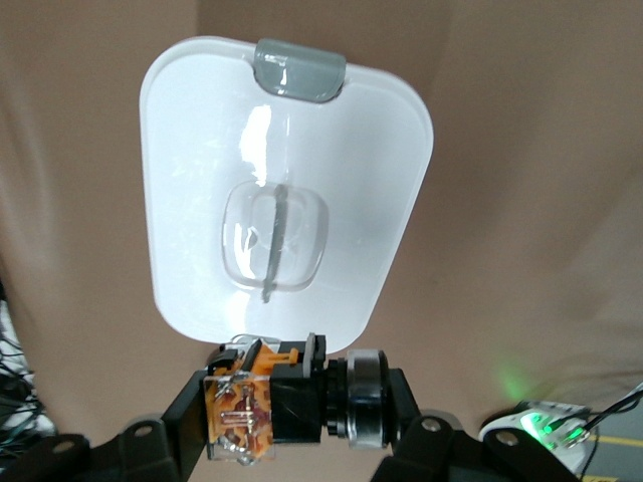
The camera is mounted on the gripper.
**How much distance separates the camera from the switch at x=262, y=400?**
~13.3 cm.

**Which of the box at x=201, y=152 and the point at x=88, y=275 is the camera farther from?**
The point at x=88, y=275.

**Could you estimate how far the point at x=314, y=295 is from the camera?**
~41.6 cm.

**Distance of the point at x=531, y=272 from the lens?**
~60.4 cm.

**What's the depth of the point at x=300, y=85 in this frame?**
~28.6 cm.

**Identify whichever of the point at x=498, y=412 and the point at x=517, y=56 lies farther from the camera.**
The point at x=498, y=412.

